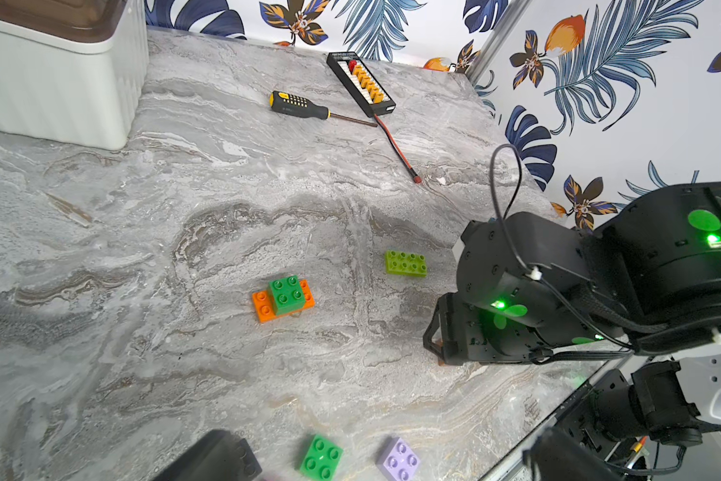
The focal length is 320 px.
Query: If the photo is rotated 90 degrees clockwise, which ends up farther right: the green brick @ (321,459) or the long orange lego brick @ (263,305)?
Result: the long orange lego brick
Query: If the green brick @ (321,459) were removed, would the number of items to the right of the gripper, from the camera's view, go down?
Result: no
